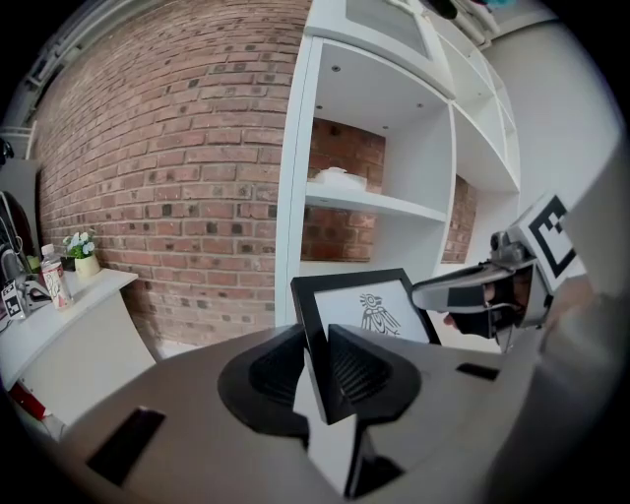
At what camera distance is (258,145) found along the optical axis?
0.386m

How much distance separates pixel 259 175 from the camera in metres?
0.414

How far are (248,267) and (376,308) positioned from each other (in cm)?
45.4

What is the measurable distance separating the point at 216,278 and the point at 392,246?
574 mm

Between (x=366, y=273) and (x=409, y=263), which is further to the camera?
(x=409, y=263)

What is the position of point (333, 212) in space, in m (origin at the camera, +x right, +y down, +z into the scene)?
(0.066, -0.132, 0.496)

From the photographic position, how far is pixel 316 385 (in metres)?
0.092

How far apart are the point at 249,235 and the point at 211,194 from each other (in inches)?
7.17

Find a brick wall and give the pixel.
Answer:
(166, 166)

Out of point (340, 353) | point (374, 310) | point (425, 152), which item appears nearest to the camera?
point (340, 353)

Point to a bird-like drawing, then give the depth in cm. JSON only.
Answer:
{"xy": [374, 316], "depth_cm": 12.6}

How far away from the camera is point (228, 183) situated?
1.314 feet

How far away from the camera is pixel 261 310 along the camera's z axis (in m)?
0.540

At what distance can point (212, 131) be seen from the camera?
1.111 ft

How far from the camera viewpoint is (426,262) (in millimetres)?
258

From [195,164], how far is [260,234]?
0.317m

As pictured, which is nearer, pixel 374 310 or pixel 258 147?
pixel 374 310

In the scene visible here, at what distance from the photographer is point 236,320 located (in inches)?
20.97

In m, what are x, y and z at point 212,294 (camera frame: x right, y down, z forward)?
(-0.381, 0.166, 0.483)
